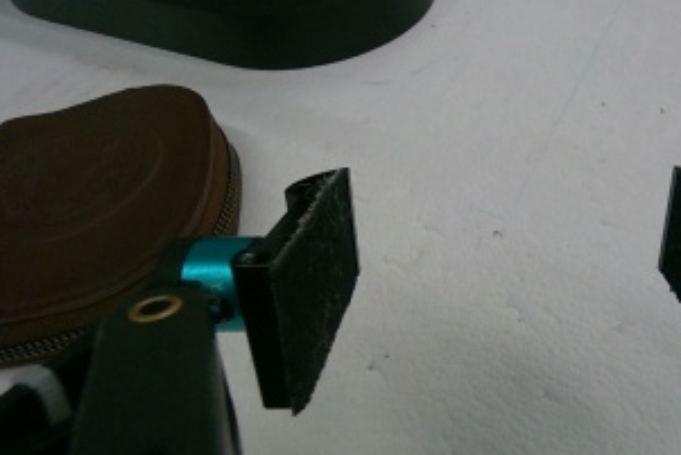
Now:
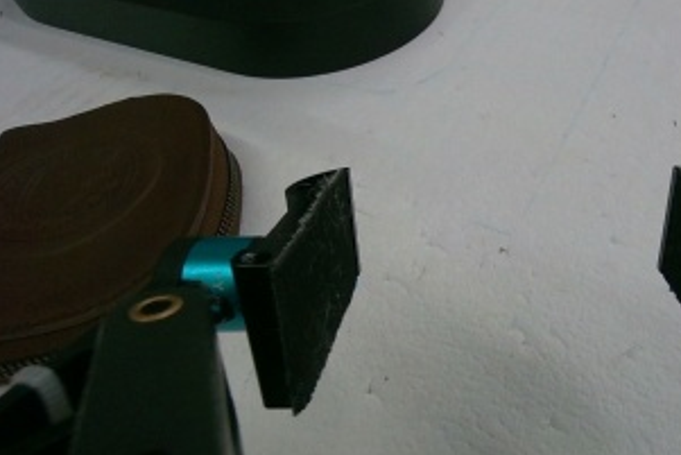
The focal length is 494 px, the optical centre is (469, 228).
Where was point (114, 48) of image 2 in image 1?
[108, 41]
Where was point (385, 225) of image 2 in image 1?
[383, 210]
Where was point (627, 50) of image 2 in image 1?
[616, 41]
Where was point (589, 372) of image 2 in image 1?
[581, 346]
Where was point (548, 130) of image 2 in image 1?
[540, 118]
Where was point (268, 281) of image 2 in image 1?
on the gripper
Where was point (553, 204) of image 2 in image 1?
[545, 189]
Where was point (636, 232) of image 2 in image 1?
[626, 214]
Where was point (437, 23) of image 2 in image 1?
[430, 15]
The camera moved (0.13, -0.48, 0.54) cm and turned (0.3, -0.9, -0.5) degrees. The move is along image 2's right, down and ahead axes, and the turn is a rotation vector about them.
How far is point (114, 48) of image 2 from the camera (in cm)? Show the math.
Match in image 1: (108, 41)
Lens distortion: small
Corrected for the turn = (108, 41) rotated by (-0.3, 0.9, 0.5) degrees = (122, 43)
Shift in x = 122 - 114 = 8 px, too small to triangulate
Depth by eye ≈ 27.2 cm
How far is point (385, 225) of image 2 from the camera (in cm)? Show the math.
Match in image 1: (383, 210)
Lens distortion: small
Corrected for the turn = (383, 210) rotated by (-0.3, 0.9, 0.5) degrees = (391, 212)
Shift in y = 212 - 225 = -13 px
Pixels from centre = 212 - 228 = -16 px
Depth = (focal length * move down - pixels from centre * move ahead) / shift = (494 * (-0.48) - (-16) * 0.54) / (-13) = (-237.12 - (-8.64)) / (-13) = -228.48 / (-13) = 17.6 cm
